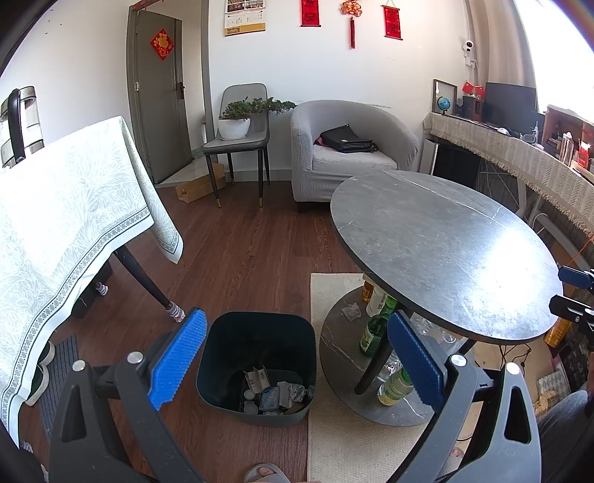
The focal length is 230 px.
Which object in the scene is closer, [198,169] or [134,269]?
[134,269]

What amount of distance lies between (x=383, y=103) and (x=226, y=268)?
1.61 m

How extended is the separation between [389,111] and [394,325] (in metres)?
1.86

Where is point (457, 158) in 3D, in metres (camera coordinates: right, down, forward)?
(1.230, -0.660, 1.308)

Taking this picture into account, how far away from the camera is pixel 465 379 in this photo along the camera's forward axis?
53mm

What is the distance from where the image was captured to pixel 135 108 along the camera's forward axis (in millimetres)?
1471

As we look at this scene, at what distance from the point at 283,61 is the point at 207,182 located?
3.676ft

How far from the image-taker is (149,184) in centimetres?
46.9

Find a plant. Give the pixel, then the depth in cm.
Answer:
(238, 130), 130.5 cm

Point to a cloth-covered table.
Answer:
(63, 230)

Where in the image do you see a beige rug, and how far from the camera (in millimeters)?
(334, 438), 442 millimeters

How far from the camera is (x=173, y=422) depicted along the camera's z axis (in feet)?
1.49

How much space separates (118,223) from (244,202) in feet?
3.86

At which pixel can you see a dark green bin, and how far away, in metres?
[260,346], 0.556 metres

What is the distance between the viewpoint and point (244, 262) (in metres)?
1.04

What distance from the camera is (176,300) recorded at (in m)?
0.85

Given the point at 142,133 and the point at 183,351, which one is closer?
the point at 183,351

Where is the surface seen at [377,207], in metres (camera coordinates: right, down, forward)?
(0.134, -0.064, 0.352)

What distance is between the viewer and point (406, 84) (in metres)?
1.28

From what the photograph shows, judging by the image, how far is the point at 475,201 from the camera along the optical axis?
399 millimetres

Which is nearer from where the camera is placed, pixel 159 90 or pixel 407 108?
pixel 407 108

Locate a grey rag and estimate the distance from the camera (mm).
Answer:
(351, 310), 649 mm

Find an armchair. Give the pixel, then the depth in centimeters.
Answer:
(351, 162), 111.9 centimeters
